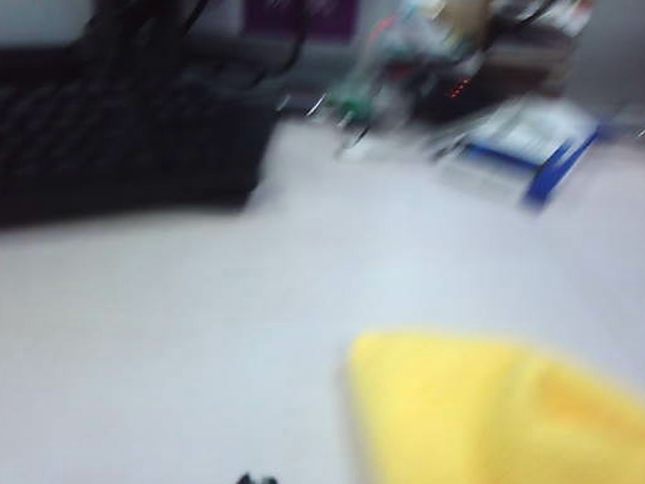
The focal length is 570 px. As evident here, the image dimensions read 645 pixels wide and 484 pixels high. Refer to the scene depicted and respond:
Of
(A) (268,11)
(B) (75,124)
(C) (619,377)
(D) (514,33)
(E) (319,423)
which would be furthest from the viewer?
(D) (514,33)

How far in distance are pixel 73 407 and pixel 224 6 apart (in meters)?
0.412

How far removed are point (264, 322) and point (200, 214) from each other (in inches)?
4.90

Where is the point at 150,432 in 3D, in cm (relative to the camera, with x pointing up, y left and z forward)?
(-8.5, 7.7, 25.1)

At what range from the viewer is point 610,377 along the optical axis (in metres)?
0.310

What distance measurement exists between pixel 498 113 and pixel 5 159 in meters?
0.449

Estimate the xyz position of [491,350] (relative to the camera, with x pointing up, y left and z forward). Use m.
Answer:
(-0.047, -0.073, 0.246)

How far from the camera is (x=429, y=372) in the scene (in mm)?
249

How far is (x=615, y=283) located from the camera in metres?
0.390

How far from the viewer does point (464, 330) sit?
330mm

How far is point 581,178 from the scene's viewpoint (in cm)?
53.5

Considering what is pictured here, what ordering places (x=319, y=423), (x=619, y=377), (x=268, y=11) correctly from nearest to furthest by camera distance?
(x=319, y=423), (x=619, y=377), (x=268, y=11)

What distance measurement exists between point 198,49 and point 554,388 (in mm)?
439

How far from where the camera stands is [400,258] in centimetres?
38.9

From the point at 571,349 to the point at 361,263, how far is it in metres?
0.136

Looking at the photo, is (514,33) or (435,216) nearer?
(435,216)

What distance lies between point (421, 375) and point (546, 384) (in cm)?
5.1

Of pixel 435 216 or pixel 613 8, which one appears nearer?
pixel 435 216

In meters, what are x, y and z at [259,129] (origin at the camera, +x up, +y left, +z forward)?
(0.104, 0.059, 0.529)

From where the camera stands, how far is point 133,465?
0.236 m

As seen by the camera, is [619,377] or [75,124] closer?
[619,377]

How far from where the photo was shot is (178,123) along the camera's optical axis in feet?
1.410

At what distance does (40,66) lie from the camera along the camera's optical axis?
517mm
